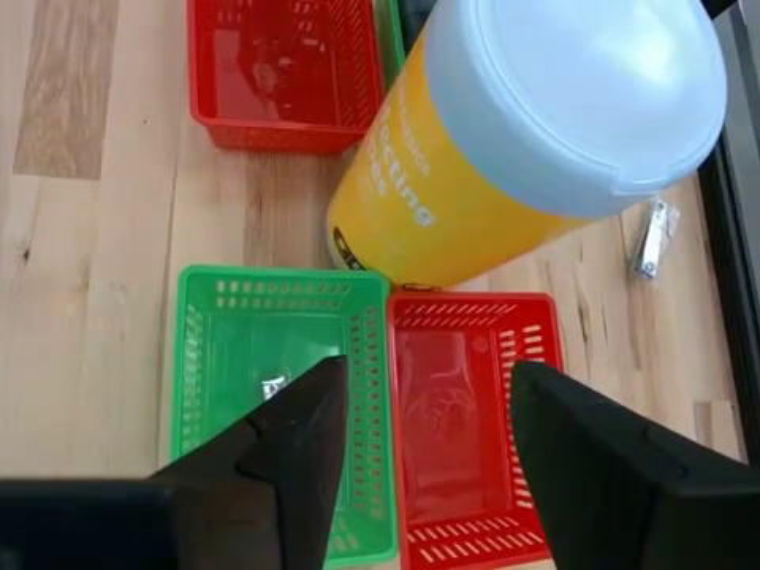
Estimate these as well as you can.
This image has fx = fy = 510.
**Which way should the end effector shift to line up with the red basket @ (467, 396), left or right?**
right

